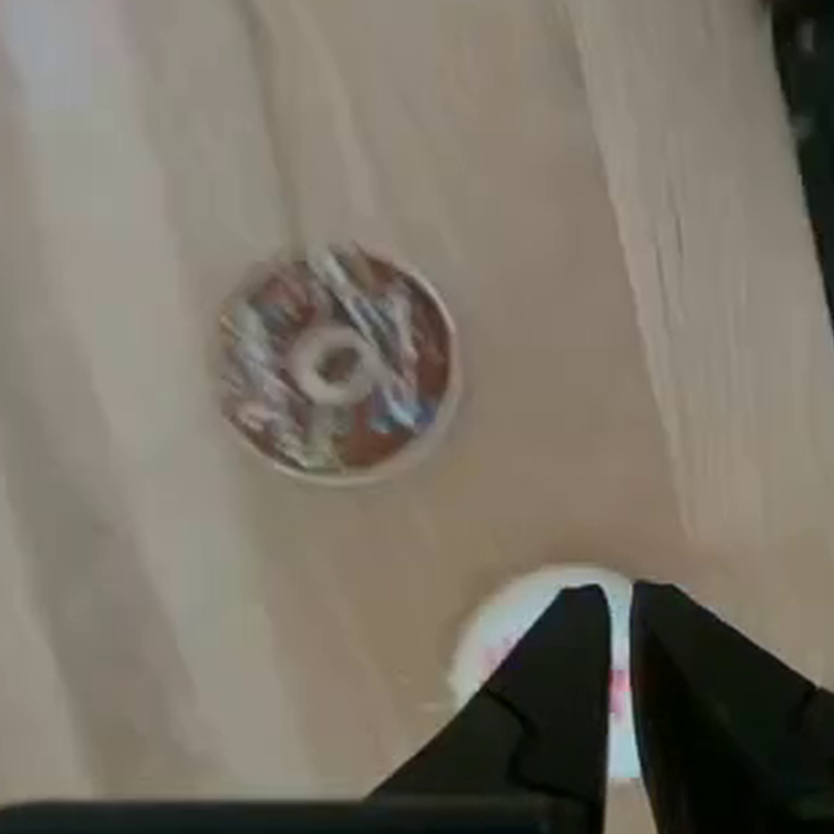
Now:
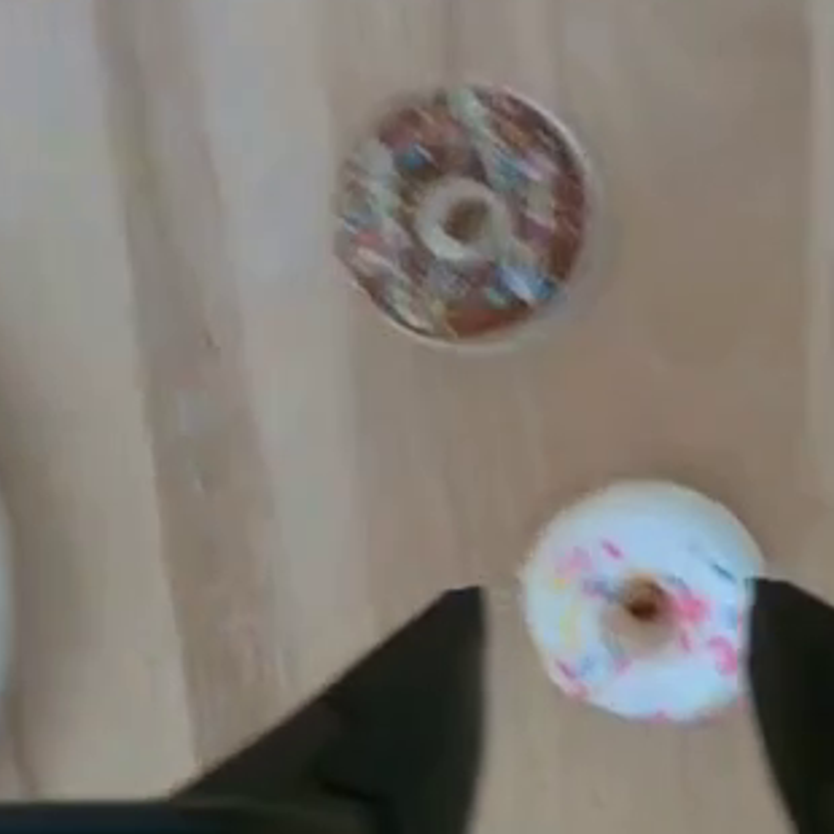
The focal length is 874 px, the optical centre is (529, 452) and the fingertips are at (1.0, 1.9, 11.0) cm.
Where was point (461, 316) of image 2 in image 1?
[349, 449]
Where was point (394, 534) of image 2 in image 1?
[317, 668]
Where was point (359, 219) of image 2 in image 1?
[239, 379]
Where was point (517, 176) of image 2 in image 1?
[379, 315]
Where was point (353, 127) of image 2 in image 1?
[220, 300]
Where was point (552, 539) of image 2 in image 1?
[473, 637]
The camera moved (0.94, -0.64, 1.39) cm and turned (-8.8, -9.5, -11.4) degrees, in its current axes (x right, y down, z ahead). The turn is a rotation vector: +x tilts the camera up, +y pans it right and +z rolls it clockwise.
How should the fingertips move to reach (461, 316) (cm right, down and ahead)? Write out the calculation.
Match in image 1: (349, 449)
Lens distortion: small
Without the rotation = (349, 449) rotated by (8.8, 9.5, 11.4) degrees = (512, 294)
Shift in x = 512 - 461 = 51 px
Pixels from centre = 512 - 529 = -17 px
Depth = (focal length * move right - pixels from centre * move ahead) / shift = (874 * 0.94 - (-17) * 1.39) / 51 = (821.56 - (-23.63)) / 51 = 845.19 / 51 = 16.6 cm
Right of the camera = (x - centre x) * depth / focal length = (461 - 529) * 16.6 / 874 = -1.3 cm
Down from the camera = (y - centre y) * depth / focal length = (316 - 452) * 16.6 / 874 = -2.6 cm
From the fingertips = (right, down, depth) - fingertips = (-1.3, -2.6, 16.6) - (1.0, 1.9, 11.0) = (-2.3, -4.5, 5.6) cm
If I closed now, would that point be between the fingertips? no
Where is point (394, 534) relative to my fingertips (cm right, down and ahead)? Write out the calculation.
Match in image 1: (317, 668)
Lens distortion: small
Without the rotation = (317, 668) rotated by (8.8, 9.5, 11.4) degrees = (445, 497)
Shift in x = 445 - 394 = 51 px
Pixels from centre = 445 - 529 = -84 px
Depth = (focal length * move right - pixels from centre * move ahead) / shift = (874 * 0.94 - (-84) * 1.39) / 51 = (821.56 - (-116.76)) / 51 = 938.32 / 51 = 18.4 cm
Right of the camera = (x - centre x) * depth / focal length = (394 - 529) * 18.4 / 874 = -2.8 cm
Down from the camera = (y - centre y) * depth / focal length = (534 - 452) * 18.4 / 874 = 1.7 cm
From the fingertips = (right, down, depth) - fingertips = (-2.8, 1.7, 18.4) - (1.0, 1.9, 11.0) = (-3.8, -0.2, 7.4) cm
If I closed now, would that point be between the fingertips? no
